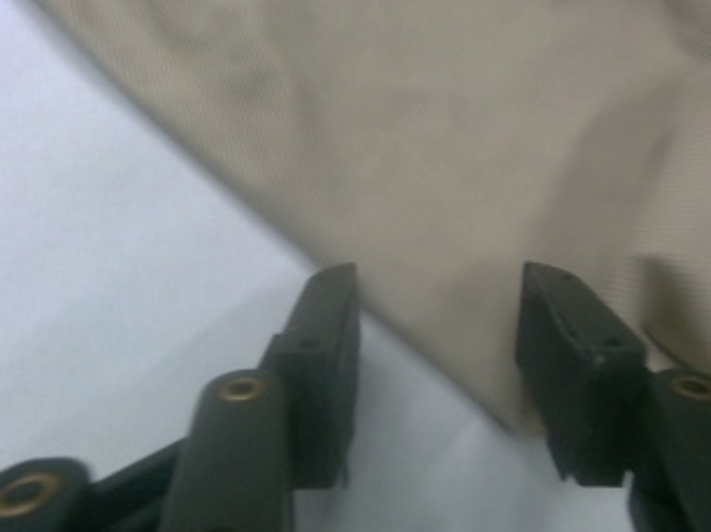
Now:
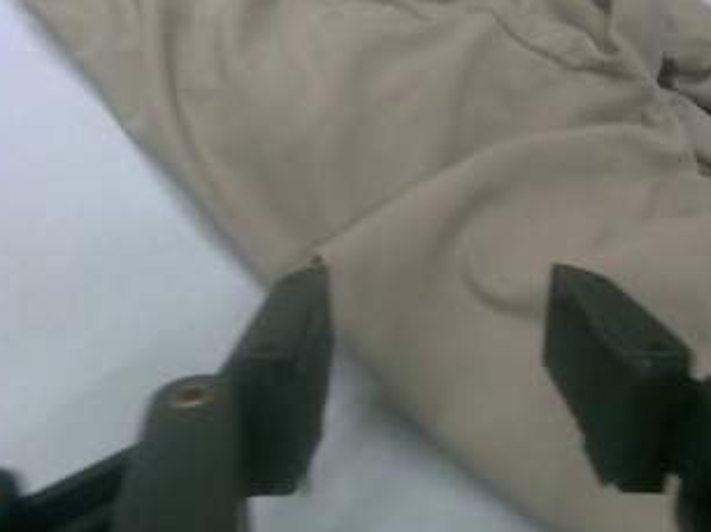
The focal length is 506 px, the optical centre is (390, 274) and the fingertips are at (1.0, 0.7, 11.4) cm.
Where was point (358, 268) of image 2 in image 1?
[247, 79]
